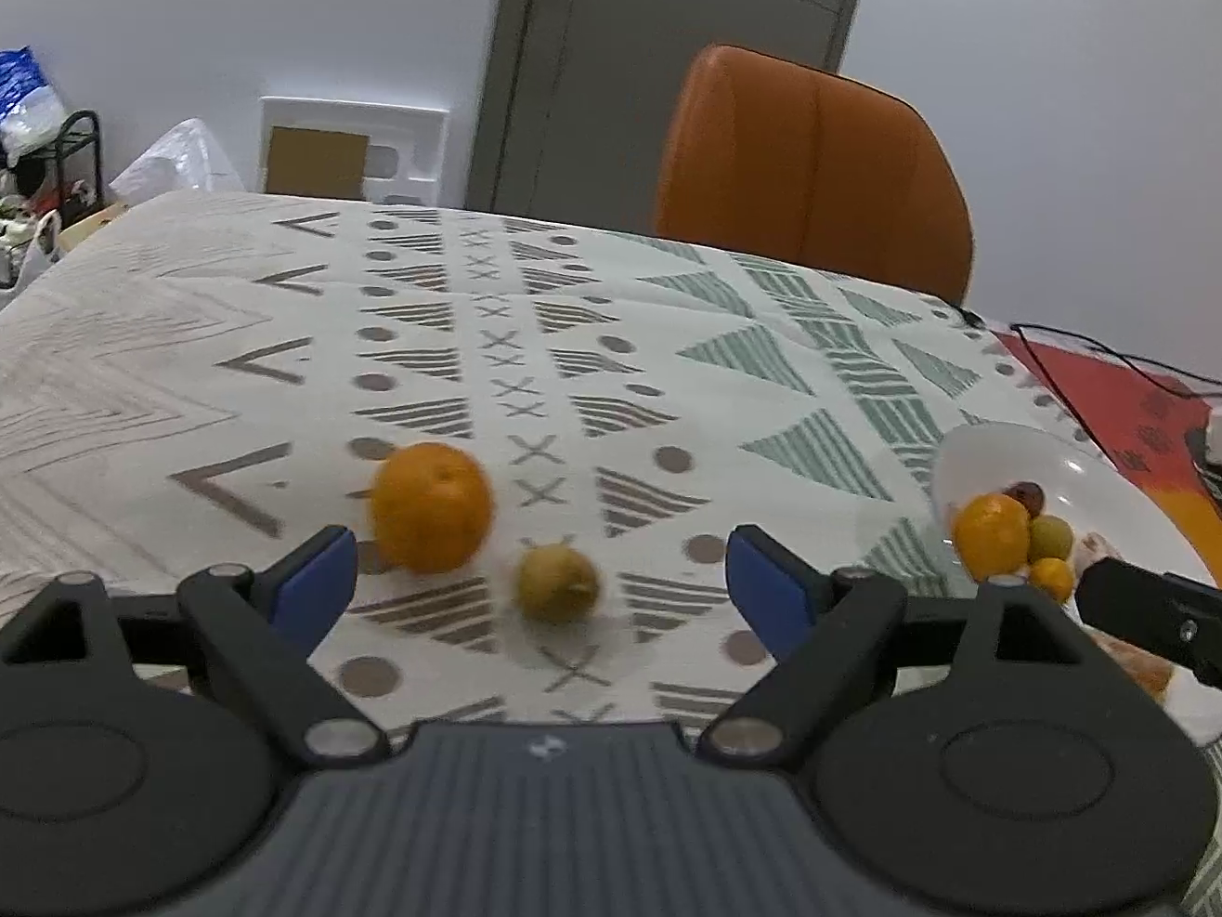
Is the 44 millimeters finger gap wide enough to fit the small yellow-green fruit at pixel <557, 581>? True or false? True.
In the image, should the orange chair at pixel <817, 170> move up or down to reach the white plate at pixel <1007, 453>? down
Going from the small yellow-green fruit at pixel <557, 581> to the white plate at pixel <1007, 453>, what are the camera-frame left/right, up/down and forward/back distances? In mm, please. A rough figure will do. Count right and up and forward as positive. +232, +21, +92
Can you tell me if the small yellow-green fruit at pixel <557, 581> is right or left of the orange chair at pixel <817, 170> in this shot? left
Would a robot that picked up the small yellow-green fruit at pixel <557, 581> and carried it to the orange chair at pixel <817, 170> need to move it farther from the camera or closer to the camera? farther
